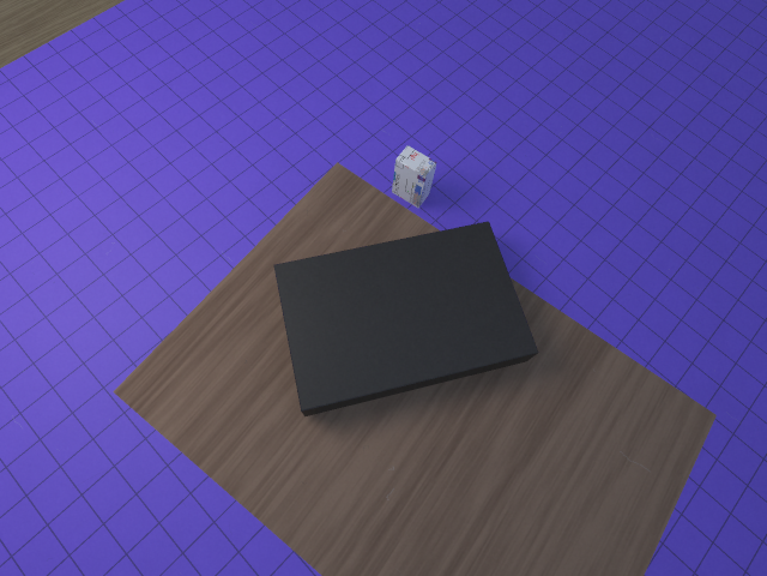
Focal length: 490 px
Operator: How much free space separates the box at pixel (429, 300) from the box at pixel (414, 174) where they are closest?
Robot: around 1.7 inches
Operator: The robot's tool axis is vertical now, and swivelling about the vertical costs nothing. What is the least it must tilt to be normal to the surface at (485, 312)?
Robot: around 0°
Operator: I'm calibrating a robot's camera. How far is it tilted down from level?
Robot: around 68°
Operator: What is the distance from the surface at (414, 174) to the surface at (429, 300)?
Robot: around 4.5 inches
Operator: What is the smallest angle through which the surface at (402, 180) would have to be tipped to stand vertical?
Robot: around 0°
